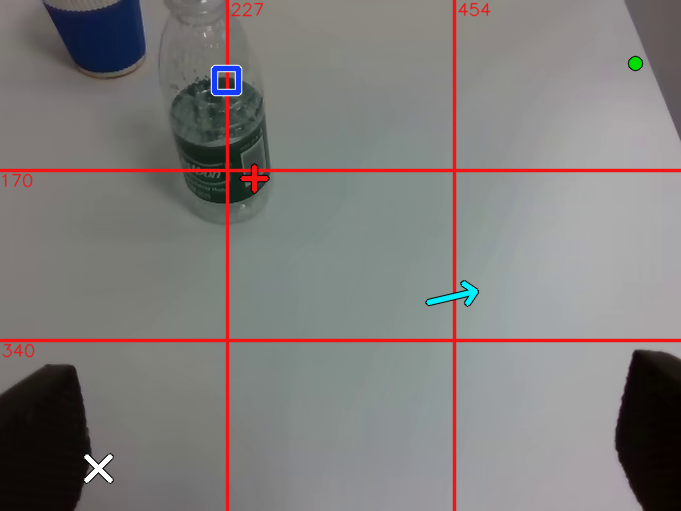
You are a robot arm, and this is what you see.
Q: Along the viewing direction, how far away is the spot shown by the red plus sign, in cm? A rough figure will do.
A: approximately 42 centimeters
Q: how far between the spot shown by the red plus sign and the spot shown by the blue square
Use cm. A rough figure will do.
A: approximately 8 centimeters
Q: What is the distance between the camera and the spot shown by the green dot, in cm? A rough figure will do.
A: approximately 57 centimeters
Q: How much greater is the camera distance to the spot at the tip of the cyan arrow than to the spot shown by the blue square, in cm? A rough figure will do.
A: approximately 6 centimeters
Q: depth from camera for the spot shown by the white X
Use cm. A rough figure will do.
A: approximately 35 centimeters
